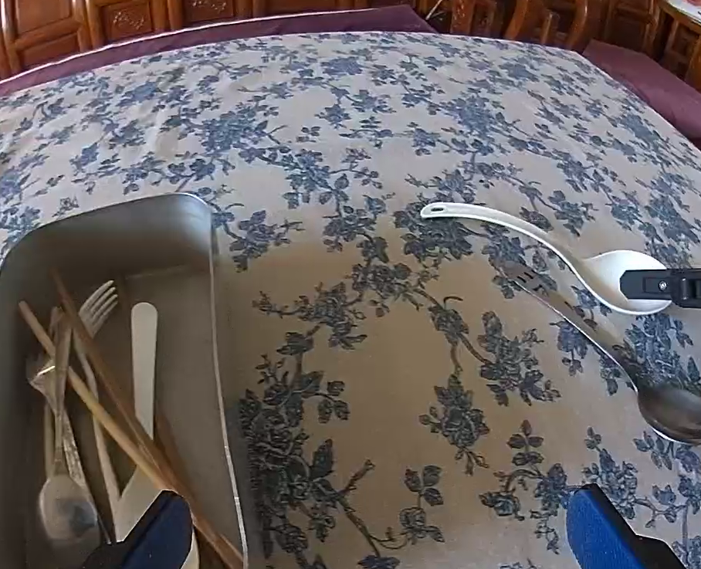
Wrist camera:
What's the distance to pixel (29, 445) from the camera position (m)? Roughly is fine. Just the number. 0.19
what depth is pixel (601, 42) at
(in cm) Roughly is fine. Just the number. 117
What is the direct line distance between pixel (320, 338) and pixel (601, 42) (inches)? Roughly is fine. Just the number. 57
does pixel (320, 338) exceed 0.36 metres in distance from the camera No
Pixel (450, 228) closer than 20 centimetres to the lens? No
